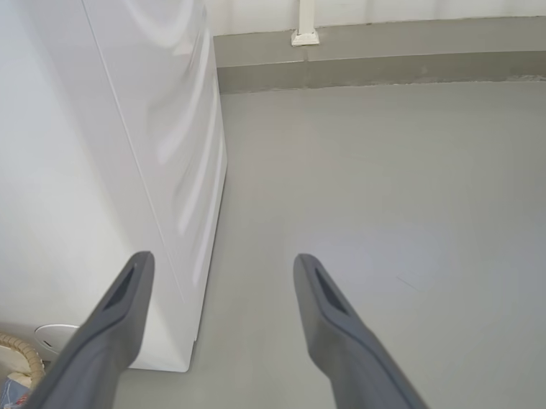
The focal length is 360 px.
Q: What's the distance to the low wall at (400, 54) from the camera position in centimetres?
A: 87.9 centimeters
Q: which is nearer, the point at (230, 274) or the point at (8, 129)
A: the point at (8, 129)
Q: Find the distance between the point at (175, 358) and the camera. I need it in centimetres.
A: 36.0 centimeters
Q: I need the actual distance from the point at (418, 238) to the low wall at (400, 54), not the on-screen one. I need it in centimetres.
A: 51.2 centimeters
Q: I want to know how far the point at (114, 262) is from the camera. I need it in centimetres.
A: 24.1 centimeters
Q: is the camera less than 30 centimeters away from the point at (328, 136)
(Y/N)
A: N
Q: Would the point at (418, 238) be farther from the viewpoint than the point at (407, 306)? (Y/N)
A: Y
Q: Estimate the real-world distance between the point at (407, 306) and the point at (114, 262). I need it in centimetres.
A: 38.1 centimeters
